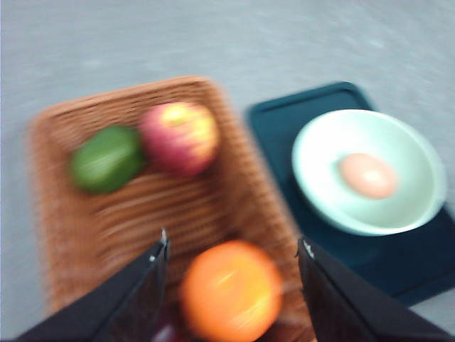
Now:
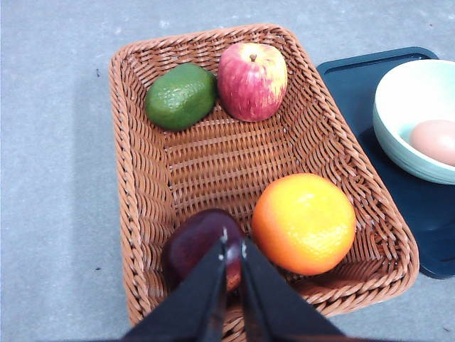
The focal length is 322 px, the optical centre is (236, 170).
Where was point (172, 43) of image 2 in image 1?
[97, 103]
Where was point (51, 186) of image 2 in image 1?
out of view
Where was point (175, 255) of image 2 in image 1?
out of view
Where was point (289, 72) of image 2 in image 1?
[218, 127]
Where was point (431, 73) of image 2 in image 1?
[350, 119]
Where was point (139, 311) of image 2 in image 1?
out of view
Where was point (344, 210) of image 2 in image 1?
[263, 285]
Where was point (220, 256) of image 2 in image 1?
on the gripper
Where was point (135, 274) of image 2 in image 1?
out of view
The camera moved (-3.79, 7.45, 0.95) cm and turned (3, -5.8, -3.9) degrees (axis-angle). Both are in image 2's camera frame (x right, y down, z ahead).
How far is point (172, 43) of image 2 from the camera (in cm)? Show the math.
Match in image 1: (97, 103)
Lens distortion: small
Corrected for the turn = (97, 103) rotated by (-3, 5.8, 3.9) degrees = (139, 115)
Shift in y = 115 − 43 = 72 px
Pixels from centre = 115 − 170 = -55 px
Depth = (focal length × move down − pixels from centre × move ahead) ÷ shift = (322 × 7.45 − (-55) × 0.95) ÷ 72 = (2398.9 − (-52.25)) ÷ 72 = 2451.15 ÷ 72 = 34.0 cm
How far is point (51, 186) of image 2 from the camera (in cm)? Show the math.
Match in image 1: out of view, so can't triangulate
Depth by eye ≈ 32.4 cm
